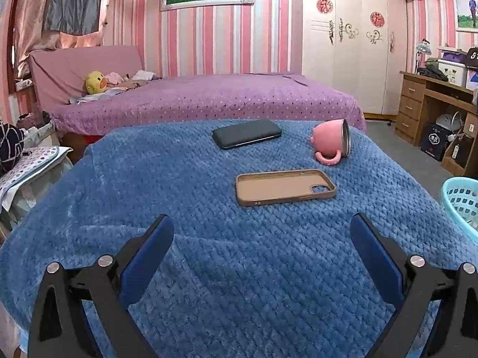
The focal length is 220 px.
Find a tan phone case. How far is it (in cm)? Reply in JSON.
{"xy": [285, 186], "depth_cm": 32.9}
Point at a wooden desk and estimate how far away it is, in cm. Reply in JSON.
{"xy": [432, 107], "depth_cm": 162.9}
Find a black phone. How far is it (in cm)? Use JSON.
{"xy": [246, 133], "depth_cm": 48.8}
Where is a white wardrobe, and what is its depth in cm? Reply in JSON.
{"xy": [348, 49], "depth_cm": 222.6}
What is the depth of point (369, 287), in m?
0.163
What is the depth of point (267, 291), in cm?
17.0
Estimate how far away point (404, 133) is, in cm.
198.4
